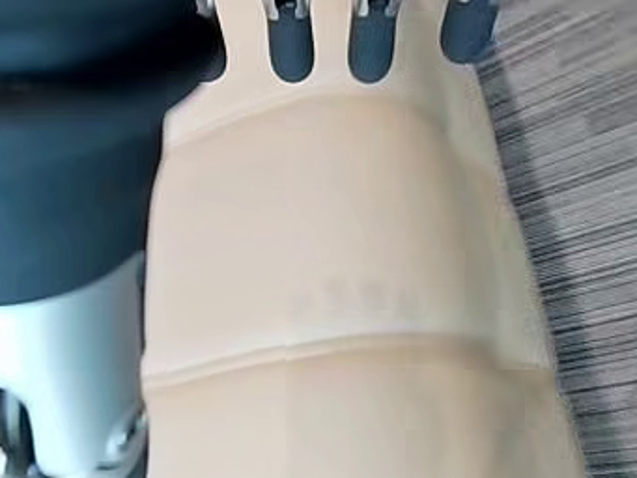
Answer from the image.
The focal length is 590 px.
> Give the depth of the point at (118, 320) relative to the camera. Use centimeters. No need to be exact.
I'd say 6 centimeters.
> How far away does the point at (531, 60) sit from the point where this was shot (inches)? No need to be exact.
Estimated at 29 inches.
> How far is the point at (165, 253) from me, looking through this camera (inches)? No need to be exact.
Looks like 17 inches.
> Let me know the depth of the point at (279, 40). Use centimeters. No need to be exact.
17 centimeters, roughly.
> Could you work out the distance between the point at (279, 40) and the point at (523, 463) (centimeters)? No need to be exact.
Just about 33 centimeters.
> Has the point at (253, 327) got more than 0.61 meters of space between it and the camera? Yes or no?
no
